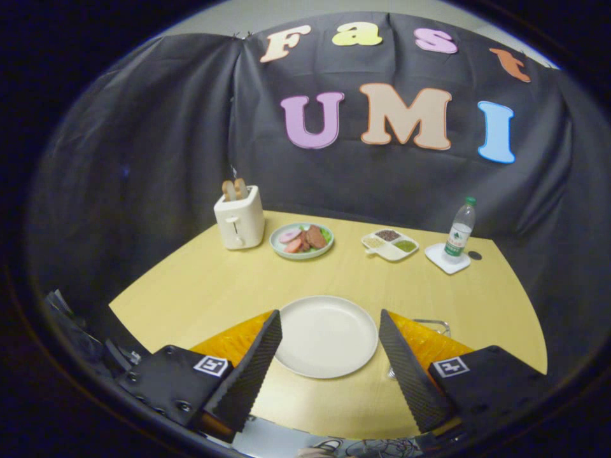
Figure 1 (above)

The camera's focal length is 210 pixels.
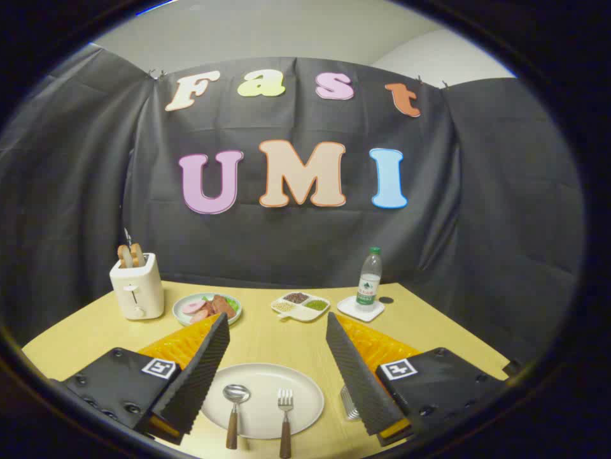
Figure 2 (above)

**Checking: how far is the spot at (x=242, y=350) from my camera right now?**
It's 0.382 m away.

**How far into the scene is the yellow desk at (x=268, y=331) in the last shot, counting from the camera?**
Estimated at 0.482 m.

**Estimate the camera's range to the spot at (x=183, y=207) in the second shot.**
The spot at (x=183, y=207) in the second shot sits about 0.735 m away.

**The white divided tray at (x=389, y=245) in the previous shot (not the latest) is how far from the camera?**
About 0.606 m from the camera.

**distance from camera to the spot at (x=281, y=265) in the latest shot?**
Somewhere near 0.809 m.

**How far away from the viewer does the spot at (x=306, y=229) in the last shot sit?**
Somewhere near 0.801 m.

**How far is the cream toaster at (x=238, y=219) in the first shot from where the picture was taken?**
Approximately 0.592 m.

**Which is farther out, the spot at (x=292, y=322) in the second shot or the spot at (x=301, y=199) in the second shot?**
The more distant is the spot at (x=301, y=199) in the second shot.

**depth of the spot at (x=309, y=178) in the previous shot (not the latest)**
It's 0.840 m away.

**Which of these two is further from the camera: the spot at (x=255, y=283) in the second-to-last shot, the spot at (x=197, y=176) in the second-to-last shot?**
It's the spot at (x=197, y=176) in the second-to-last shot.

